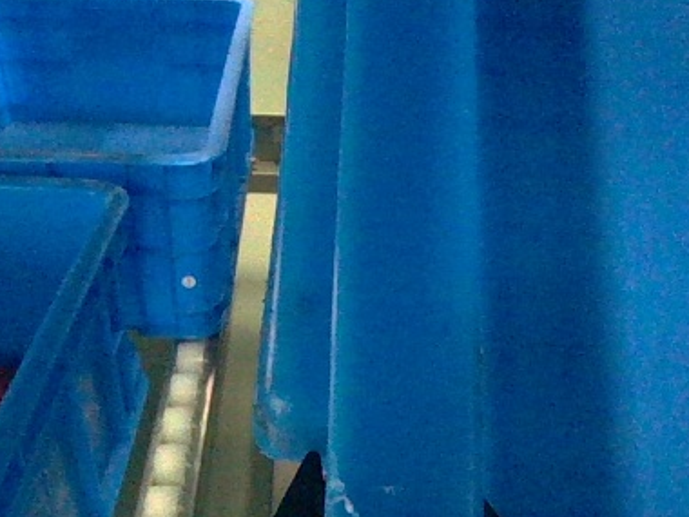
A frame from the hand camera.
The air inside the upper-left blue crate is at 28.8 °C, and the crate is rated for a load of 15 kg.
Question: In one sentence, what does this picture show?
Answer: It shows a close-up view of blue plastic containers beside a strip of pale rollers.

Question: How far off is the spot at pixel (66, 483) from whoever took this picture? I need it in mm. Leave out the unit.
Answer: 367

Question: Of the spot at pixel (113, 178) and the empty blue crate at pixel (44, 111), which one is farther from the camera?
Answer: empty blue crate at pixel (44, 111)

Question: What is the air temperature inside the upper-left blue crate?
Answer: The air inside the upper-left blue crate is at 28.8 °C.

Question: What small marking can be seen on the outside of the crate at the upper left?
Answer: A small white round dot

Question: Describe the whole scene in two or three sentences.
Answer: Blue plastic crates stand on the left, next to a row of small pale rollers. Large, smooth blue plastic surfaces fill the right side very close to the camera. The image is grainy and somewhat blurry, with dark gripper tips just showing at the bottom edge.

